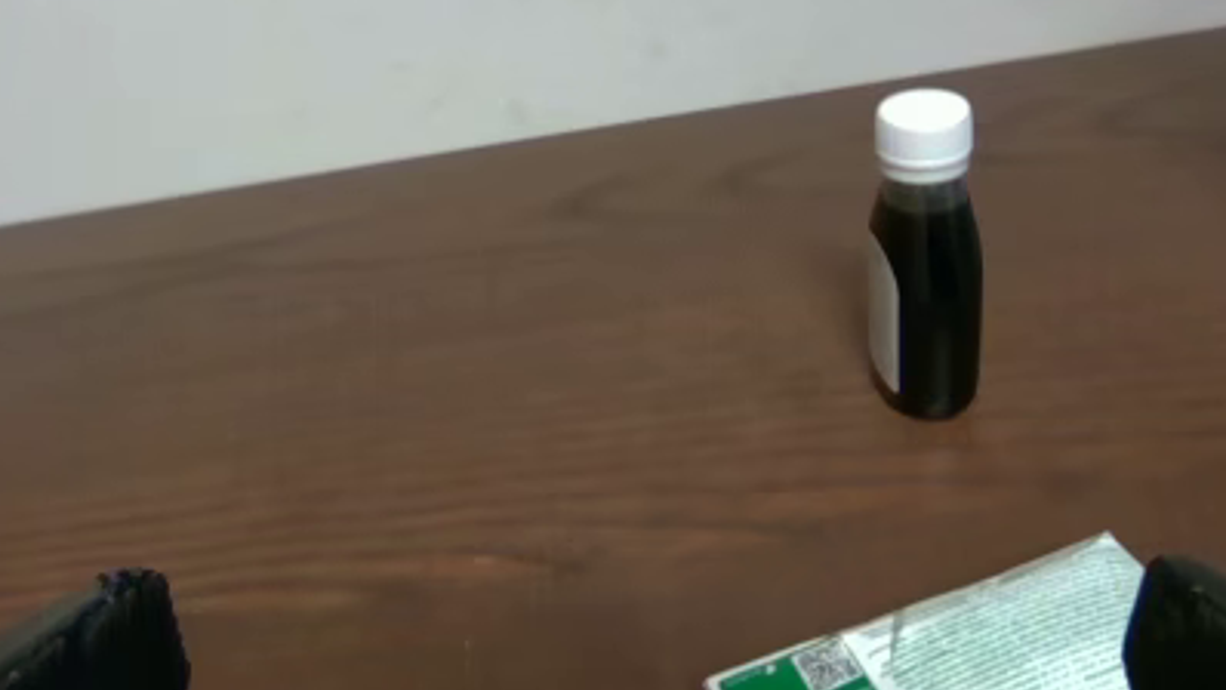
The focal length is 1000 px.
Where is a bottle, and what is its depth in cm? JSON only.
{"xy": [925, 272], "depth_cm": 32.9}
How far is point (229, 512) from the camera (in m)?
0.37
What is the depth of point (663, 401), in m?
0.39
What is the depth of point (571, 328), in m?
0.44
